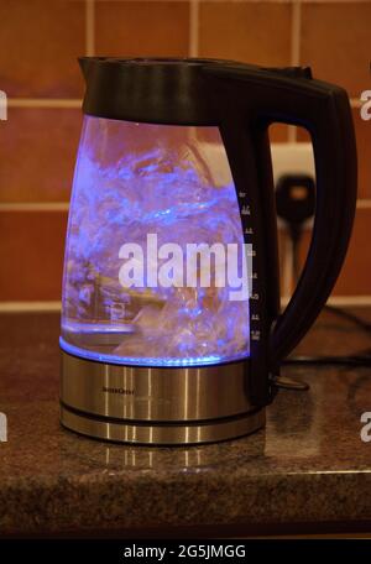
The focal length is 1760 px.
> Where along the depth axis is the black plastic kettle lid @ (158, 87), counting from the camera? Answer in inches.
The camera is 47.7 in from the black plastic kettle lid @ (158, 87).
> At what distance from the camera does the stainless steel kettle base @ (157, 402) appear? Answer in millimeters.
Approximately 1248 mm.
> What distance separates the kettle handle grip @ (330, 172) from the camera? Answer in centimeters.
Roughly 120.4 cm from the viewpoint.
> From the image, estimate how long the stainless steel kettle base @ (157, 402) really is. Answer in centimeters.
I'd put the stainless steel kettle base @ (157, 402) at 14.5 cm.
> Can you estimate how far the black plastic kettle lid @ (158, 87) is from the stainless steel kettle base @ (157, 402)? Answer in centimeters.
The distance is about 22.2 cm.
